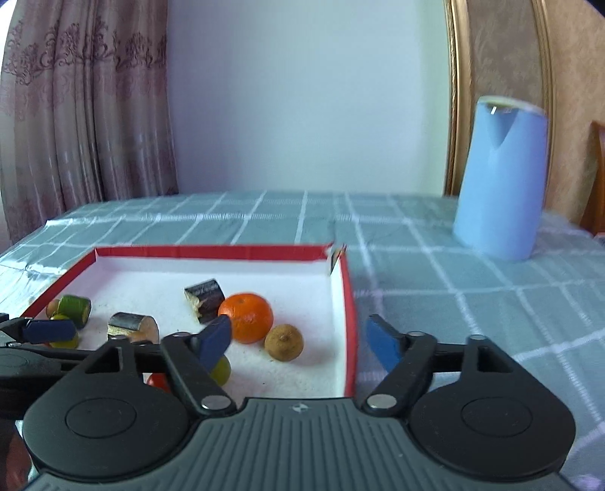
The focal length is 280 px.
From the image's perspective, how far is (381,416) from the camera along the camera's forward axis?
2.08 inches

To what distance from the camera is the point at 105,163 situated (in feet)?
2.91

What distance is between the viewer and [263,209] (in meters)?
0.52

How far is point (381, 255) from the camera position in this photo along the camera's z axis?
0.35 meters

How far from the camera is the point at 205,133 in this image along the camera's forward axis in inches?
45.86

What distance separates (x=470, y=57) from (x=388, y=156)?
1.633 ft

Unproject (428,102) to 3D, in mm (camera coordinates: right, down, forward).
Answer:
(458, -533, 830)

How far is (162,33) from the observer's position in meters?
0.94

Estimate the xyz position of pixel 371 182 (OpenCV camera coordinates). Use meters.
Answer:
(0.275, -0.269, 1.042)

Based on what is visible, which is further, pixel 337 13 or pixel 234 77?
pixel 234 77

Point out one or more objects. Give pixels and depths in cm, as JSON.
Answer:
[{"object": "blue kettle", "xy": [498, 177], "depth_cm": 31.5}, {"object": "checked tablecloth", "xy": [472, 302], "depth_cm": 25.7}]

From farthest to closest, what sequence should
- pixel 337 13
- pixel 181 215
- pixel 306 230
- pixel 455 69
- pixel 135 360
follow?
1. pixel 337 13
2. pixel 455 69
3. pixel 181 215
4. pixel 306 230
5. pixel 135 360

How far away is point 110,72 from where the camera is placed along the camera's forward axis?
750 millimetres

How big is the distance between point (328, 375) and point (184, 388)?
0.15 meters

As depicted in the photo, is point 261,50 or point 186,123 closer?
point 261,50

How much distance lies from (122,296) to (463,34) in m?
1.08

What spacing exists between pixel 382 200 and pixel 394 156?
505 millimetres

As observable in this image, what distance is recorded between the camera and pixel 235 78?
1011 millimetres
